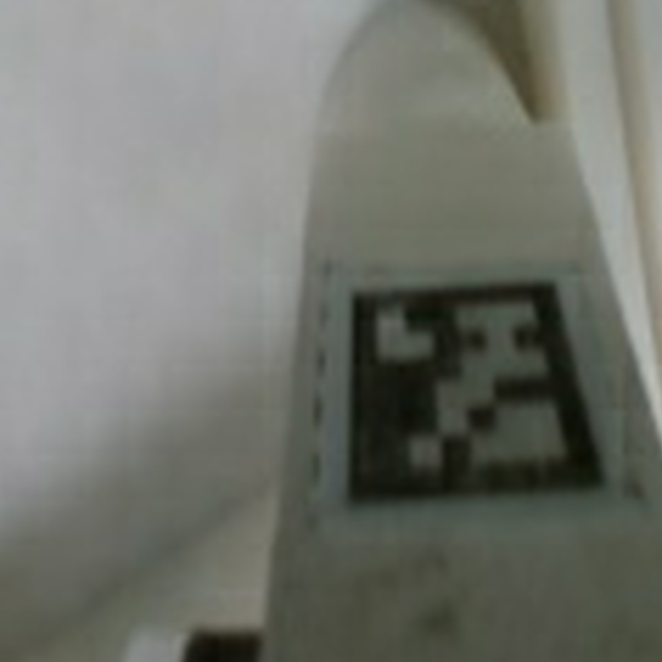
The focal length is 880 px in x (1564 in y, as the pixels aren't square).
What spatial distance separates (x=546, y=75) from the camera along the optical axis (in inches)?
4.79

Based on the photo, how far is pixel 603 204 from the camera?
11.7 cm

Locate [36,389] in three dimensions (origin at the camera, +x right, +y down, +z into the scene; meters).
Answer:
(-0.046, 0.005, 0.144)

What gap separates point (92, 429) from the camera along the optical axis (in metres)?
0.147

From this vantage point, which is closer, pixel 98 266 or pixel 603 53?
pixel 603 53

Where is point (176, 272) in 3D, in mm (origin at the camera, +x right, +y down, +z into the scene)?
(-24, -5, 142)

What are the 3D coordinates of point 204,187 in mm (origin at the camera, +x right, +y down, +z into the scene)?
(-19, -13, 139)

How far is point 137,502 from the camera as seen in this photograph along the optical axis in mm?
150

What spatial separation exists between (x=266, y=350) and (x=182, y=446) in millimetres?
16

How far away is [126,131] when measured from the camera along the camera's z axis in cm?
13.6

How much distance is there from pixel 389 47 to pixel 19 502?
72 millimetres

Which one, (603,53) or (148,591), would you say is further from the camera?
(148,591)

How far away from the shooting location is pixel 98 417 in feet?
0.480

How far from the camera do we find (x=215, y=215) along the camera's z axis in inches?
5.51

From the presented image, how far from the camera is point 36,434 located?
0.146 metres

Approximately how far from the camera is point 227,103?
0.136 m

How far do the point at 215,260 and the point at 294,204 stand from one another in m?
0.013

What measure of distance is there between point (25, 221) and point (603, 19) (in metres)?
0.086

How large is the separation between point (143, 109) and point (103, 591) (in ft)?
0.156

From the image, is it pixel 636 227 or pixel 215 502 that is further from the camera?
pixel 215 502

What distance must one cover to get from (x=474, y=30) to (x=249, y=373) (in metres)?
0.048
